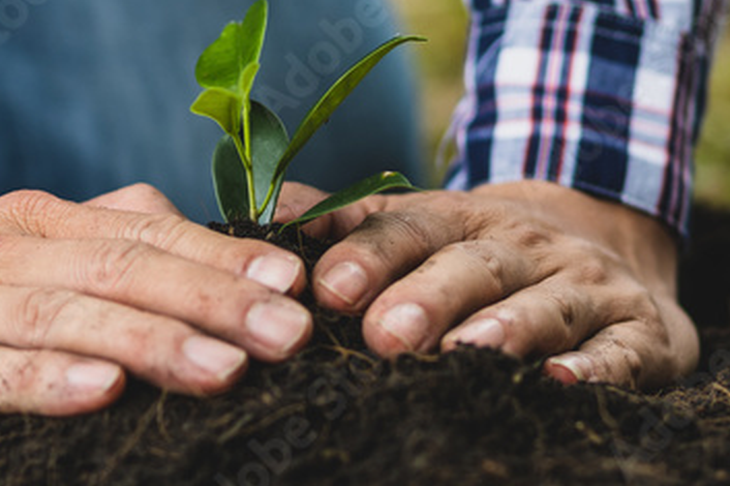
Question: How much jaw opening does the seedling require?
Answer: 5.8 cm

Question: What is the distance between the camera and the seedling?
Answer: 58.6 cm

